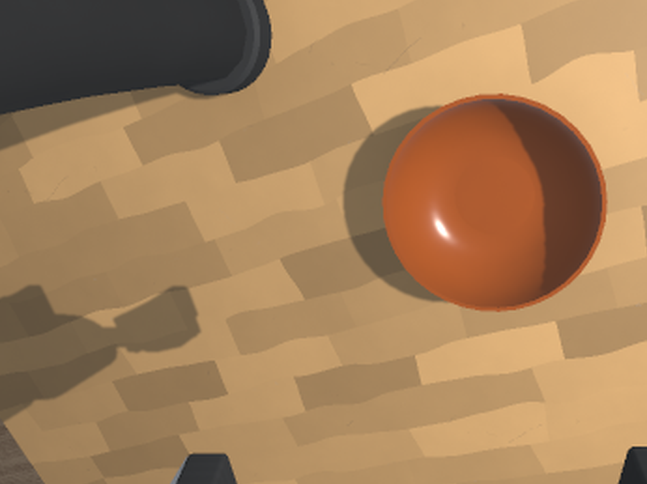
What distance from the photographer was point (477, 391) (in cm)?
43.5

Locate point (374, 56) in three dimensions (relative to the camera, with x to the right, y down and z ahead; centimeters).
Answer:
(3.8, -13.1, 38.2)

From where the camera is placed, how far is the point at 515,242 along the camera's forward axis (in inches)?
14.94

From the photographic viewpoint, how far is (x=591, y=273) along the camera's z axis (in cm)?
37.0

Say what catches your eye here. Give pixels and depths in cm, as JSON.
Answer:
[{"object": "bowl", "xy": [494, 202], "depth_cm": 37.7}]

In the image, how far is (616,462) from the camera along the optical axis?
40.9 centimetres

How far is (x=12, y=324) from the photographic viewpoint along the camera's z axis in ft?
1.95

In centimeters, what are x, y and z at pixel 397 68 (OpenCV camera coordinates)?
(5.4, -12.3, 37.8)

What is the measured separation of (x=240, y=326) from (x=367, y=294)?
128mm

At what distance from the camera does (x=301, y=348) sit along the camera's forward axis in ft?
1.59

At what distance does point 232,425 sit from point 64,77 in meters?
0.39

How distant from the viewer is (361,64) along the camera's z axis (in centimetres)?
38.7

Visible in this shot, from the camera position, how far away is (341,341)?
0.47 meters
